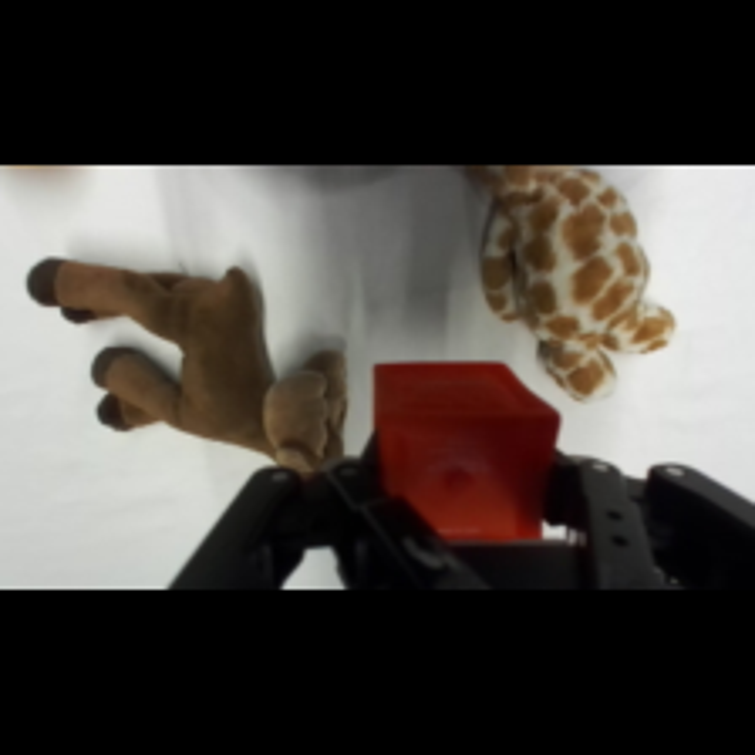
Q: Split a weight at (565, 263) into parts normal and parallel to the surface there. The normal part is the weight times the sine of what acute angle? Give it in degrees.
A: 67°
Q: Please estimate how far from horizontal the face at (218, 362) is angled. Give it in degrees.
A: 21°
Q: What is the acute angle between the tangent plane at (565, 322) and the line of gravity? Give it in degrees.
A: 59°
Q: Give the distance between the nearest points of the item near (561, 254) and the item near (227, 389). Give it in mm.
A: 109 mm
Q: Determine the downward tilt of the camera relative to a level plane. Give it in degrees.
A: 72°
